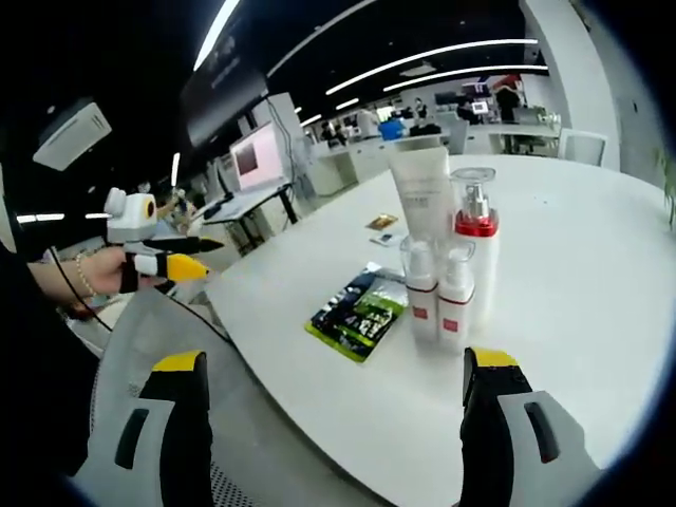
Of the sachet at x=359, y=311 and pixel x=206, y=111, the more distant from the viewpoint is pixel x=206, y=111.
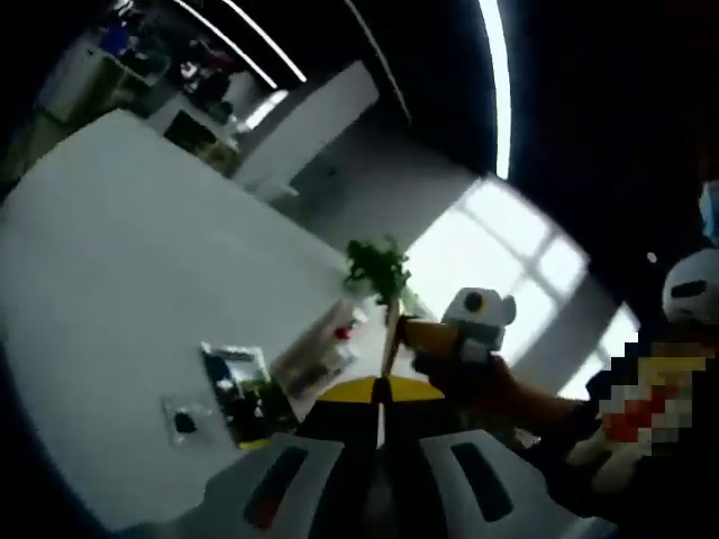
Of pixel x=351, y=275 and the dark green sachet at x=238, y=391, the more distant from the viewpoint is pixel x=351, y=275.
